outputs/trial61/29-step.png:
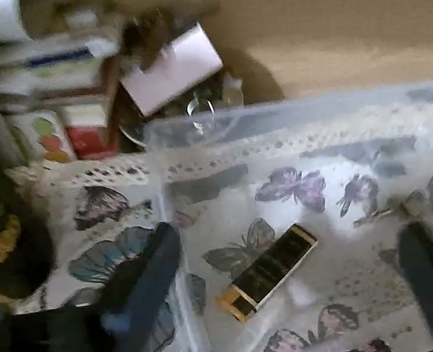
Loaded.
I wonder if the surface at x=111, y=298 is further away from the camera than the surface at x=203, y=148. no
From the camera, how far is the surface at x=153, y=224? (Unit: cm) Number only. 25.2
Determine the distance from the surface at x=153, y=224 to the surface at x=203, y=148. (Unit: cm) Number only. 6.7
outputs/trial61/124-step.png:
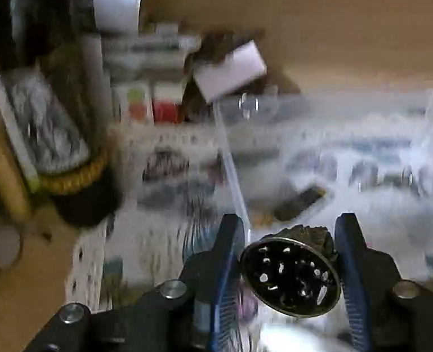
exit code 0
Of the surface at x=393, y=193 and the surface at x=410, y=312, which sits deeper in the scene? surface at x=393, y=193
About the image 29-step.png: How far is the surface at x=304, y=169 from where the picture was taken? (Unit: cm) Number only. 28.4
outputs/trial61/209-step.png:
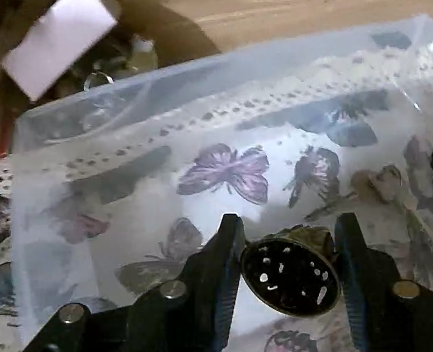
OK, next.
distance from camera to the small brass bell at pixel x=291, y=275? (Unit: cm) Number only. 10.3
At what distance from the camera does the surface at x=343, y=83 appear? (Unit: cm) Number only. 24.5
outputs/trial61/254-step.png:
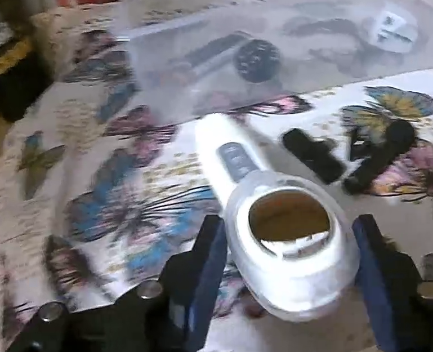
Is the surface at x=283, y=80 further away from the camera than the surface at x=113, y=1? no
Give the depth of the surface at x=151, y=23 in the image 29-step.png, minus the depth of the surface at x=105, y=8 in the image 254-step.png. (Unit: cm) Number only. -6.8
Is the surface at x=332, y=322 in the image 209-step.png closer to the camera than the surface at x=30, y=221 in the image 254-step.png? yes
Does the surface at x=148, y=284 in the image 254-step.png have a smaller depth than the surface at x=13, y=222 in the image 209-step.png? yes
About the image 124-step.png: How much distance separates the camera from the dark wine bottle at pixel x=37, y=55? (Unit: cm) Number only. 20.4
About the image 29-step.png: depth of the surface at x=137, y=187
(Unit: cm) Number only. 25.9
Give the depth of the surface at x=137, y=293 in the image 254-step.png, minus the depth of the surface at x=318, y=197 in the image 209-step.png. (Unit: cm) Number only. -11.5
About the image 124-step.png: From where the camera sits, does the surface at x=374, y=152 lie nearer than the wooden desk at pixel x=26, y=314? no
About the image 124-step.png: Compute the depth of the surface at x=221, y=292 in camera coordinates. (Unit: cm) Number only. 8.2
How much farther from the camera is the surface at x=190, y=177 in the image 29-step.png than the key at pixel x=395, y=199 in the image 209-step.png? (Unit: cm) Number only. 7.8
